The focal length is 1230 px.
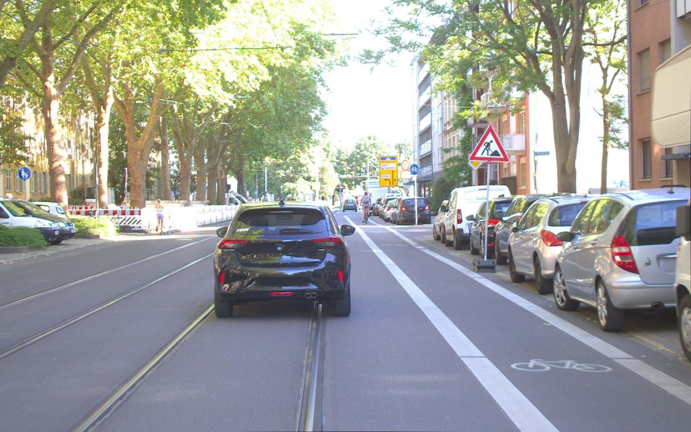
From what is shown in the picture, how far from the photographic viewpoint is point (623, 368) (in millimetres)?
11179

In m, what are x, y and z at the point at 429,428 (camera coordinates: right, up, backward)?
(0.57, -1.42, -8.10)

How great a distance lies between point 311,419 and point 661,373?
149 inches

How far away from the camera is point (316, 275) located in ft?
47.3

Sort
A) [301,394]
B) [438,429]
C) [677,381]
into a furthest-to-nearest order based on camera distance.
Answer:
[677,381] > [301,394] > [438,429]

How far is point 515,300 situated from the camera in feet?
59.5

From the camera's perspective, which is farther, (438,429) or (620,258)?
(620,258)

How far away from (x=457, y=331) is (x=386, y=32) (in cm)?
2673

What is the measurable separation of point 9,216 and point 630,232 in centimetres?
3005

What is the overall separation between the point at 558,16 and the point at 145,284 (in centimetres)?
2480

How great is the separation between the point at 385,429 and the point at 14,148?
6630 cm

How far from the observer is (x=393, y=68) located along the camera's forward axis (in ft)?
125

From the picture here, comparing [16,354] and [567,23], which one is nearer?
[16,354]

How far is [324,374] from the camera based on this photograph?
412 inches

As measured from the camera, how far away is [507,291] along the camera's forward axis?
19668mm

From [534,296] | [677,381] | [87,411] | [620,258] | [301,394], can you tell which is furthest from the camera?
[534,296]

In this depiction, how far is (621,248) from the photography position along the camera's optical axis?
13.9m

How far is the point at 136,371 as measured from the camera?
10.8 metres

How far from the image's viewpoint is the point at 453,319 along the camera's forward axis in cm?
1527

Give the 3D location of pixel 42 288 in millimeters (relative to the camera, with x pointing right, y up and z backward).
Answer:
(-5076, -1296, -20816)

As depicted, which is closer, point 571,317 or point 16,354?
point 16,354

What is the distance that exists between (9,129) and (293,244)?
60581mm

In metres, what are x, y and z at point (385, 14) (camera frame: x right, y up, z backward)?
(1.40, 6.46, -40.72)
